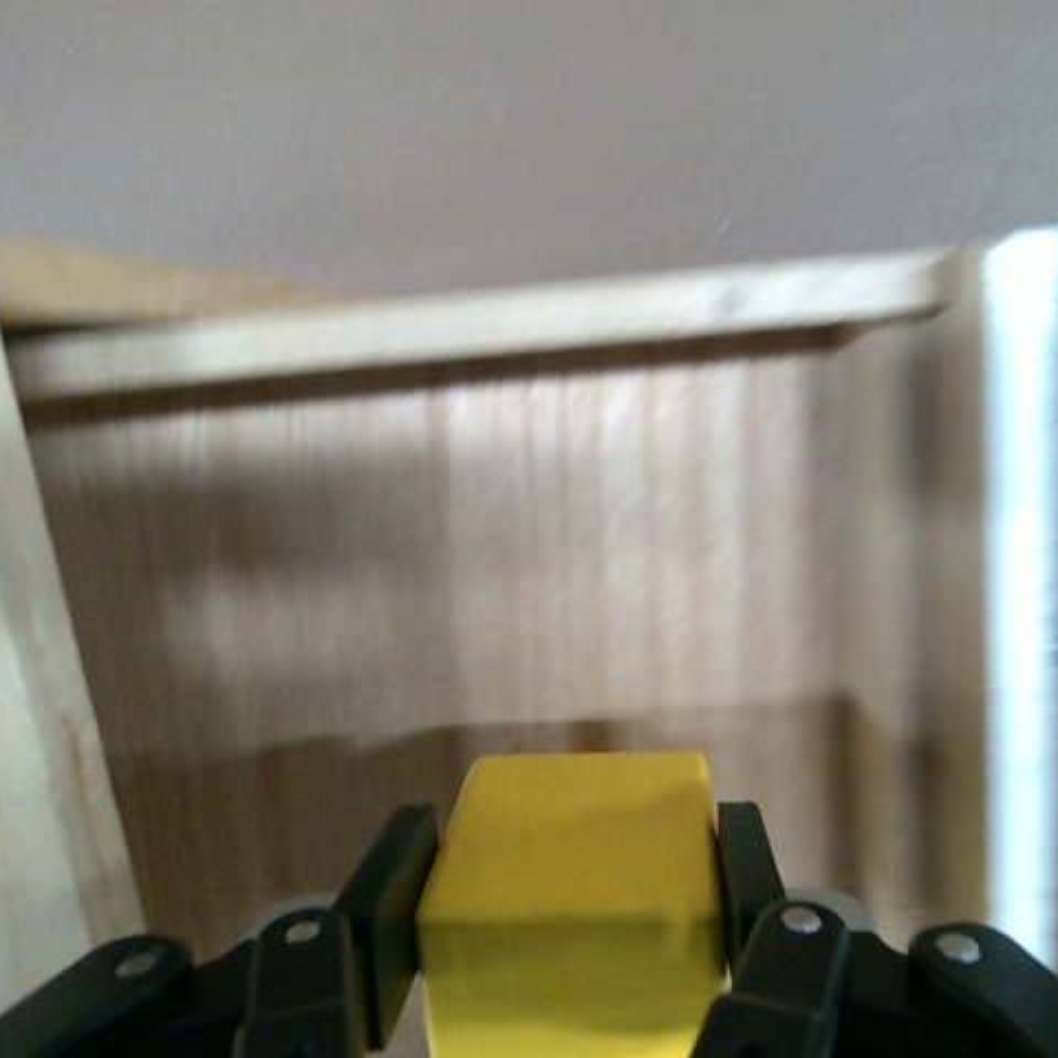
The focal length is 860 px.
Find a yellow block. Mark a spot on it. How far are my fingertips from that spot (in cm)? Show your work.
Where the fingertips would meet: at (575, 843), depth ≈ 16.4 cm
Yellow block: at (569, 924), depth ≈ 12.6 cm
Ahead = object depth − fingertip depth = 12.6 − 16.4 = -3.8 cm
Right of the fingertips ≈ 0.2 cm
Down from the fingertips ≈ -0.2 cm
Straight-line distance = √(ahead² + right² + down²) = √((-3.8)² + 0.2² + (-0.2)²) = 3.8 cm
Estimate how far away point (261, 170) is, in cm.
30.2
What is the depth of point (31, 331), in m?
0.14
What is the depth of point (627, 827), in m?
0.15
